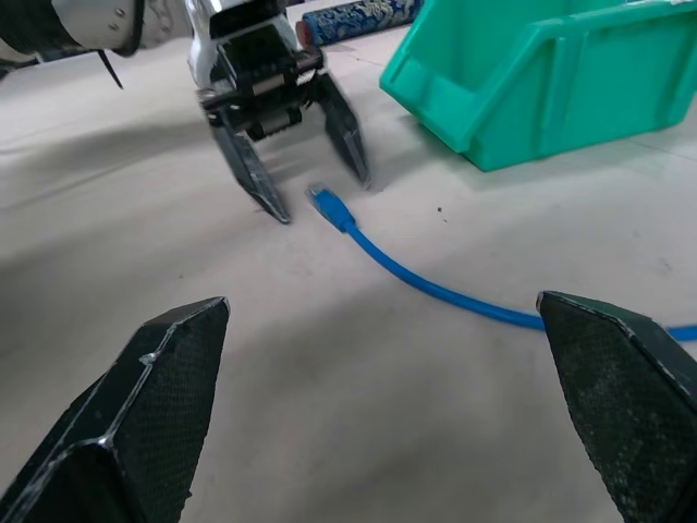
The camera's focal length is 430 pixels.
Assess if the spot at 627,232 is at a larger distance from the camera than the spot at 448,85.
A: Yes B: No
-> B
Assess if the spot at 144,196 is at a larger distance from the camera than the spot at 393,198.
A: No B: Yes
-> B
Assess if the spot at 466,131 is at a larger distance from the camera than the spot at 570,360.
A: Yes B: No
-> A
